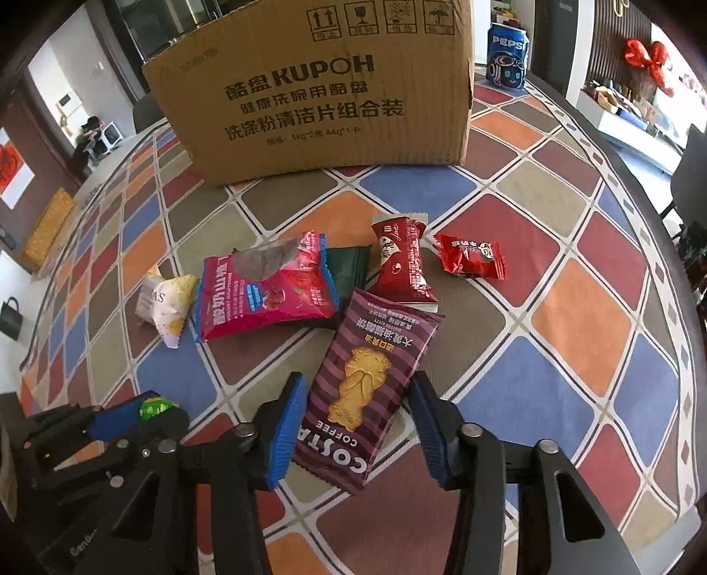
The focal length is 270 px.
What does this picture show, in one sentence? A two-jawed gripper is reaching toward a group of small packaged snacks on a table with a colourful diamond pattern.
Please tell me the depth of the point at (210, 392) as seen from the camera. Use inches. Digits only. 5.4
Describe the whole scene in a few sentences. Several wrapped snacks lie on a round-edged table patterned with red, orange, blue and tan diamonds, with a black gripper in the foreground. A large cardboard box and a blue can stand toward the back of the table. Beyond it is an indoor space with a cluttered white surface, a dark chair and some red decorations.
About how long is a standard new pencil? A standard new pencil is about 19 centimetres long.
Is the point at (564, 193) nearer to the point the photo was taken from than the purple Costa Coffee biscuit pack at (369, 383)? Nope.
